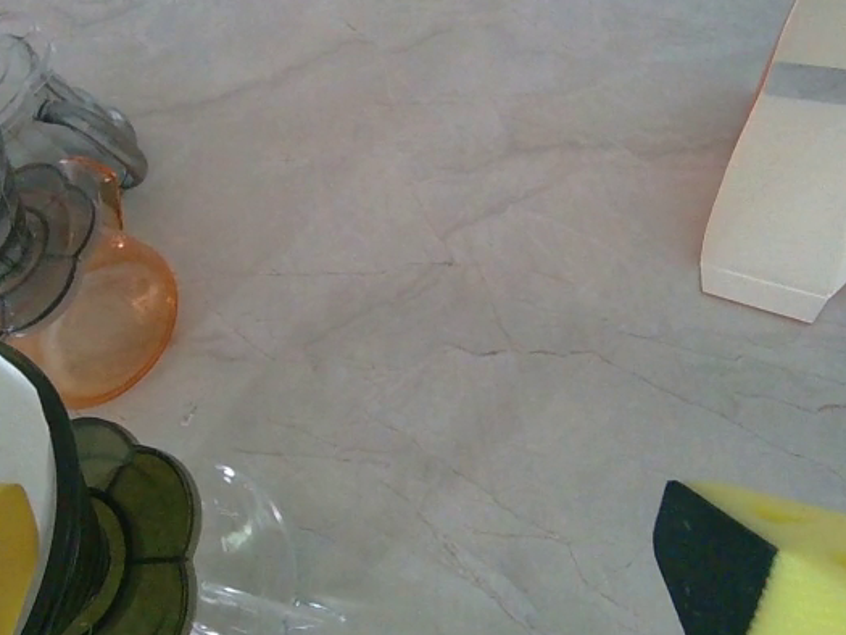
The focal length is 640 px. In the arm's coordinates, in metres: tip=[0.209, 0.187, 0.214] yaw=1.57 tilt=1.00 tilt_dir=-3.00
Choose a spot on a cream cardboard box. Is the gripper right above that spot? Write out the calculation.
Cream cardboard box: pixel (782, 234)
Spot straight below the gripper: (454, 598)
Error right in the picture ≈ 0.165 m
Error up in the picture ≈ 0.143 m
Picture right, in the arm's axes = (cos(yaw), sin(yaw)) = (cos(1.57), sin(1.57)) = (0.001, 1.000)
Picture up, in the arm's axes = (-sin(yaw), cos(yaw)) = (-1.000, 0.001)
Move = error right × picture right + error up × picture up = 0.165 × (0.001, 1.000) + 0.143 × (-1.000, 0.001) = (-0.143, 0.165) m
Target = tip + move = (0.209, 0.187) + (-0.143, 0.165) = (0.066, 0.352) m
Distance to move = √((-0.143)² + 0.165²) = 0.218 m
Lined up (within 0.02 m)? 0.218 ≥ 0.02, so no
